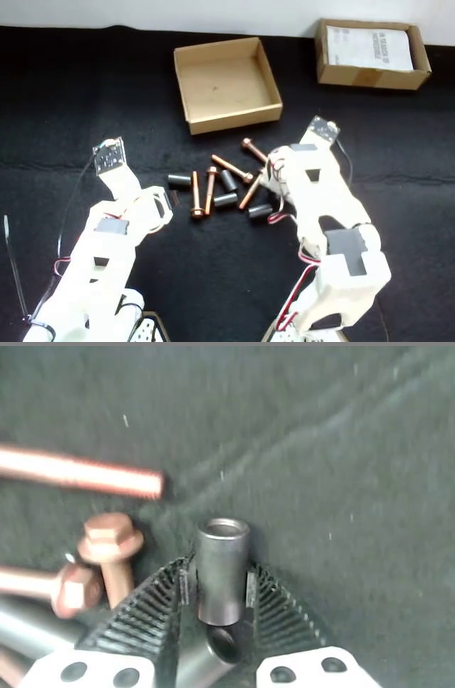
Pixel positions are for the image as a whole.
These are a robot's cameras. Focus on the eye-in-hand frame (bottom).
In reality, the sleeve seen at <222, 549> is 1.9 centimeters wide.
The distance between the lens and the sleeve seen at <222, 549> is 11.8 centimeters.
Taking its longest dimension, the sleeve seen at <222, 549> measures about 4.4 centimeters.
